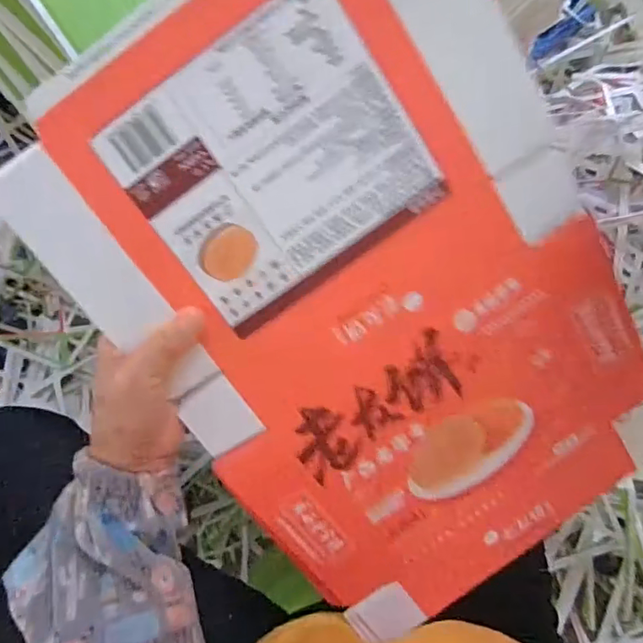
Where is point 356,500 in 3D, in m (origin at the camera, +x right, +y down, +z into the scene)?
(0.023, 0.129, 0.388)

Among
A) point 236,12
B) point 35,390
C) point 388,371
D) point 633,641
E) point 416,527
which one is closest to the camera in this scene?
point 236,12

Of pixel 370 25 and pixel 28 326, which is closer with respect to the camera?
pixel 370 25

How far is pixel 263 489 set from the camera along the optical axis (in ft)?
1.206

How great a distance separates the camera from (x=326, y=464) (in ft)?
1.214

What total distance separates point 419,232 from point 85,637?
0.316 m

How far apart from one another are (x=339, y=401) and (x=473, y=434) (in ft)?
0.354

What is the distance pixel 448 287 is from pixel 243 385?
0.146 meters

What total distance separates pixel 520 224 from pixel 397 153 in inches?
3.66

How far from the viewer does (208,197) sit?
0.307m

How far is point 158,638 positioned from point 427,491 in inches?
8.09

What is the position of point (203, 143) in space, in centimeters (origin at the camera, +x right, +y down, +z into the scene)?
(-6.8, -10.2, 29.9)

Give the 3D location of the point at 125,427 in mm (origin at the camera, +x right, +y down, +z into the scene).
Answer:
(-123, 66, 323)

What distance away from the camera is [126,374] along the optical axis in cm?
31.7

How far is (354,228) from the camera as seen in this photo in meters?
0.321

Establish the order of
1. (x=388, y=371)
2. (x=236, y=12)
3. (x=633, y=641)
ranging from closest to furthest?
1. (x=236, y=12)
2. (x=388, y=371)
3. (x=633, y=641)

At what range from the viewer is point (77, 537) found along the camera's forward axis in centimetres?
32.1

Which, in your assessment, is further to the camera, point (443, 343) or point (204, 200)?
point (443, 343)

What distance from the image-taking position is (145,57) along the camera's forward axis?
0.936 feet

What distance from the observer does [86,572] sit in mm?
330

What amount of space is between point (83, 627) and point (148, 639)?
40 millimetres

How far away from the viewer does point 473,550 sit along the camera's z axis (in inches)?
16.97
